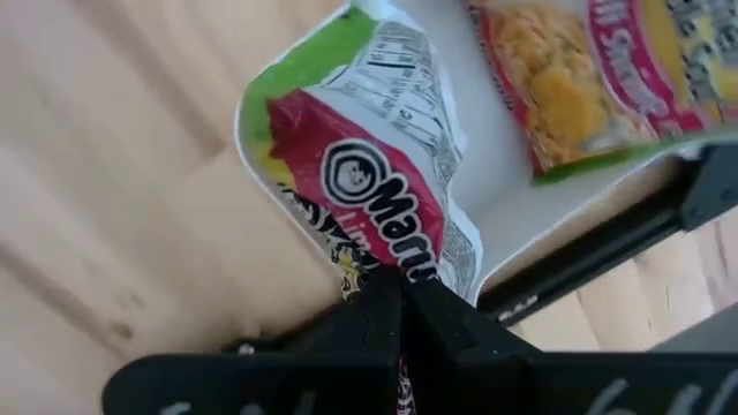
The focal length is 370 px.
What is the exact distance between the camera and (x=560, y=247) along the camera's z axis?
9.66 inches

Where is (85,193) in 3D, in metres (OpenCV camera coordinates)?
(-0.157, -0.009, 0.208)

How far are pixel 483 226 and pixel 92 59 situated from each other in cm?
22.9

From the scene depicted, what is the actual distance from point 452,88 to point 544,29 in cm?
5.3

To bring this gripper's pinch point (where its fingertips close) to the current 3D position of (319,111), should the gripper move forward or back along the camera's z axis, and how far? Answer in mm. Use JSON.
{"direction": "back", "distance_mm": 19}

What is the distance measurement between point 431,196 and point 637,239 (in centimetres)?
21.6

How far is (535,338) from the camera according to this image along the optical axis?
26.6cm

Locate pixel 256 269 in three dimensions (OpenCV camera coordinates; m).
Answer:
(-0.069, 0.037, 0.235)

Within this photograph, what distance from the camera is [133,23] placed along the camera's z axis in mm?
184

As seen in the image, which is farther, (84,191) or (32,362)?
(32,362)

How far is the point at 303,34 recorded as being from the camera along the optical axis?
194 mm

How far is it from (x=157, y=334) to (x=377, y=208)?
219 millimetres

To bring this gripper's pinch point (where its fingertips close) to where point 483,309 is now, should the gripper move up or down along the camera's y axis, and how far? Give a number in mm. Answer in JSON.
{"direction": "down", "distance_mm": 47}

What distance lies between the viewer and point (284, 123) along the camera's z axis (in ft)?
0.304

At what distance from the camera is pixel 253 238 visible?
0.747 feet

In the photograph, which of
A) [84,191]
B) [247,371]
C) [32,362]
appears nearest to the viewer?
[247,371]

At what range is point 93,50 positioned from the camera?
18.6 cm

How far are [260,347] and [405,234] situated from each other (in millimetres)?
195

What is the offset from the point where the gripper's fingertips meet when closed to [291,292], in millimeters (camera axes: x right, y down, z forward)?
(-59, 35, 133)

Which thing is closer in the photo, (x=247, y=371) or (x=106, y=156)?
(x=247, y=371)

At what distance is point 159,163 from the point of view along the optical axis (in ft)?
0.680

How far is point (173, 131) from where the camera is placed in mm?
203

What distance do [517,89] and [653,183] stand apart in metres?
0.124

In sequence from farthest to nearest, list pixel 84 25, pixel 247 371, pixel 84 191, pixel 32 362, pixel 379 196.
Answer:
pixel 32 362 → pixel 84 191 → pixel 84 25 → pixel 379 196 → pixel 247 371

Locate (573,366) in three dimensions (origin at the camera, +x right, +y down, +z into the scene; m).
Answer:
(0.019, 0.014, 0.034)

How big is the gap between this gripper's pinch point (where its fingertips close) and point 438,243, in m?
0.018

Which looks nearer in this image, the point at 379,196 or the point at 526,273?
the point at 379,196
